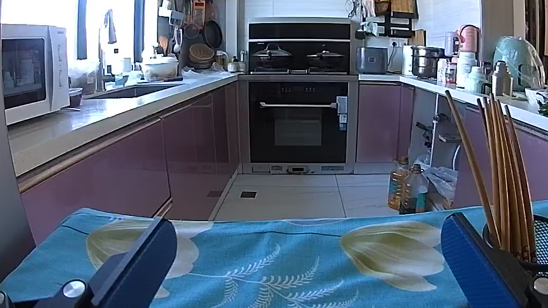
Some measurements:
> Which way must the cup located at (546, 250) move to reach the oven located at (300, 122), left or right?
left
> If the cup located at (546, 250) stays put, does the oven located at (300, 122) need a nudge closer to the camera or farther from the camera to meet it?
closer
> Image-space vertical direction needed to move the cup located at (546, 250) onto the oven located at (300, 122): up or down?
up
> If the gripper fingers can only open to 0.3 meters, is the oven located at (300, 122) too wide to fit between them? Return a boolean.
true
